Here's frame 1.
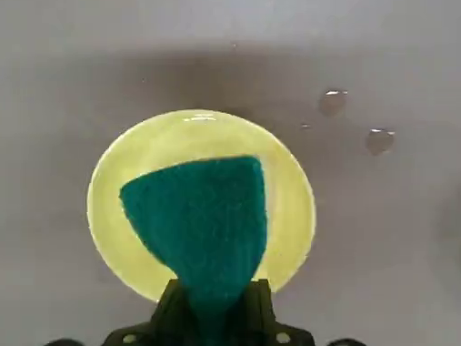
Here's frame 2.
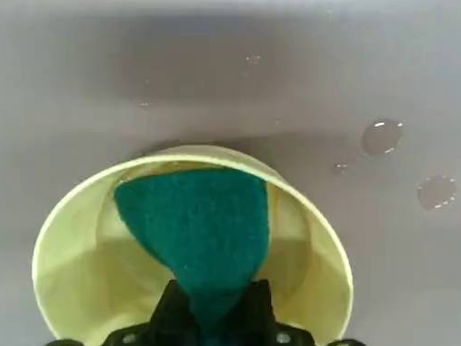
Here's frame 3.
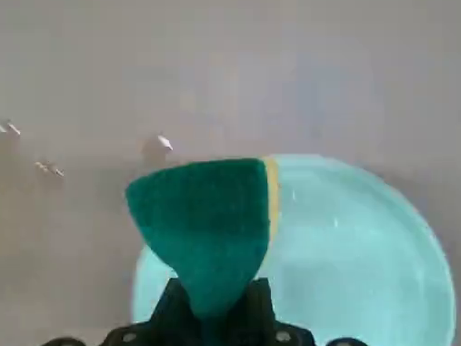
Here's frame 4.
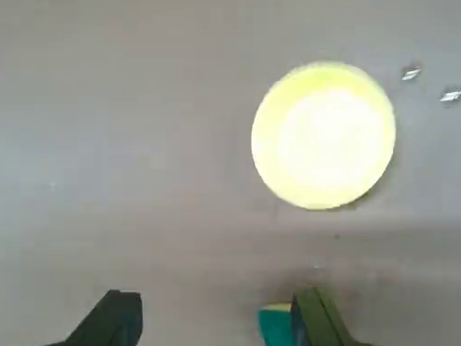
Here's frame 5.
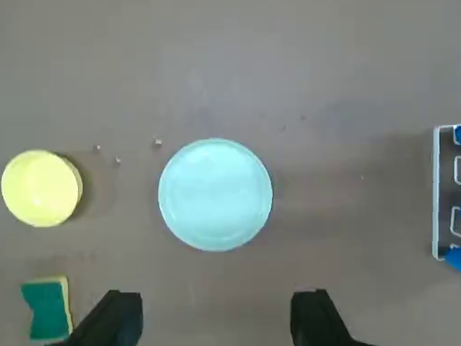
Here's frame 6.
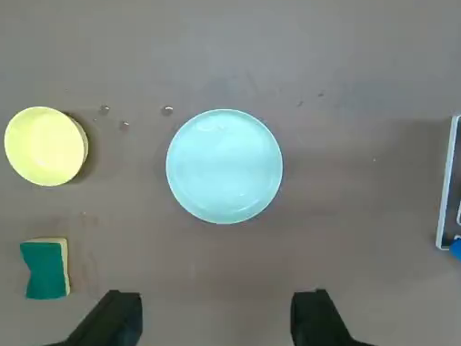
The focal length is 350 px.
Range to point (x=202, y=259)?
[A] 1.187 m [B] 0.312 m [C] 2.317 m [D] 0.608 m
[D]
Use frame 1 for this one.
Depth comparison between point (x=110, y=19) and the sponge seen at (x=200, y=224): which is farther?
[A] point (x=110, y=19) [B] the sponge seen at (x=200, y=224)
[A]
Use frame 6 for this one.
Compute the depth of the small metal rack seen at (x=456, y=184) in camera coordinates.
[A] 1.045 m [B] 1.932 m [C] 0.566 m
[C]
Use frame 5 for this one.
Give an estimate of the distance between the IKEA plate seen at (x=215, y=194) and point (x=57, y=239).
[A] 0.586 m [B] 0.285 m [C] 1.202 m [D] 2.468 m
[B]
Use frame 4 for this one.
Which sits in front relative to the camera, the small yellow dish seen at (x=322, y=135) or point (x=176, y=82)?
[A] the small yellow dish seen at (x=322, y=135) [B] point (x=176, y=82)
[A]
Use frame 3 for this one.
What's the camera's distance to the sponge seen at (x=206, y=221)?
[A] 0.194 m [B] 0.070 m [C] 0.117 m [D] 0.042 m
[C]
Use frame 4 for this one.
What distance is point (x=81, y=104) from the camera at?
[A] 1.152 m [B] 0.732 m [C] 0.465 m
[C]
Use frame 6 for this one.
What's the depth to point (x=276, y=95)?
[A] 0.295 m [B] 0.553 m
[B]
